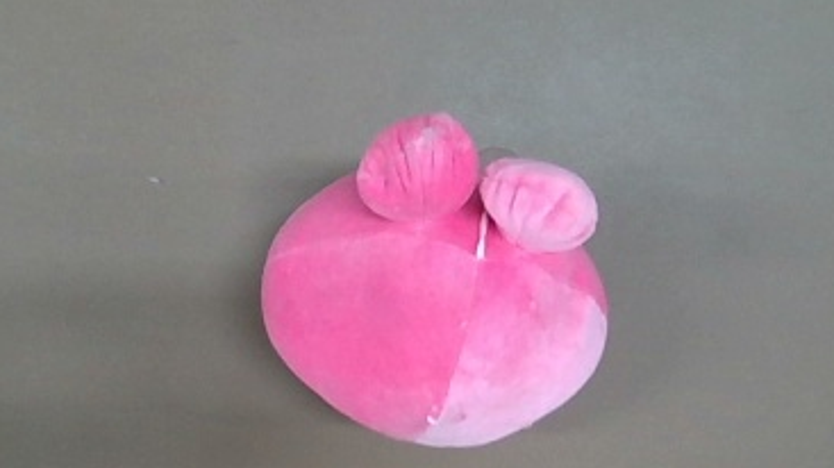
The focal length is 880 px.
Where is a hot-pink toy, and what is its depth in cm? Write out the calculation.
Pixel: (435, 301)
Edges: (292, 217), (599, 361)
Size in pixels = √((599 - 292)² + (361 - 217)²) = 339 px
Actual size ≈ 17.7 cm
Distance = focal length × actual size / size in pixels = 880 × 17.7 / 339 = 45.9 cm
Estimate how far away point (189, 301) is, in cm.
56.4
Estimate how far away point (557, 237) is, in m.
0.39
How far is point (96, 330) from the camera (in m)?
0.57
